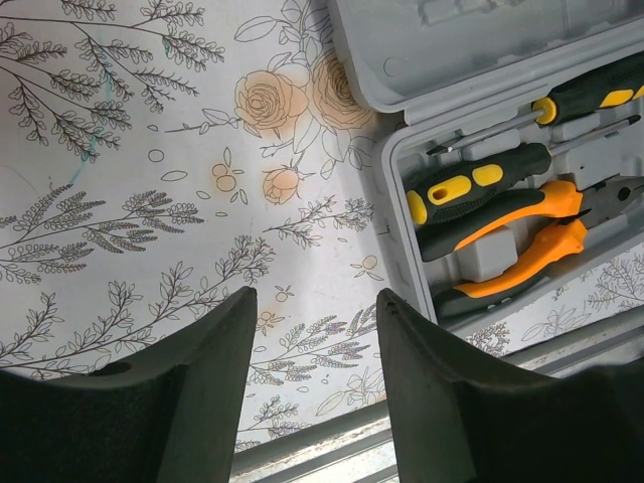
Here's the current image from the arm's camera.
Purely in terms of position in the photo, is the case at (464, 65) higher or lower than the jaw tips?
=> Higher
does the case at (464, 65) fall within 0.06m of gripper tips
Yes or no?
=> No
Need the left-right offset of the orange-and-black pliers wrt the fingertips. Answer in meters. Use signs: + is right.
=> 0.155
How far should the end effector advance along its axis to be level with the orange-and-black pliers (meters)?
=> 0.080
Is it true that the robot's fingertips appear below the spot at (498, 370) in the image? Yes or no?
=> No
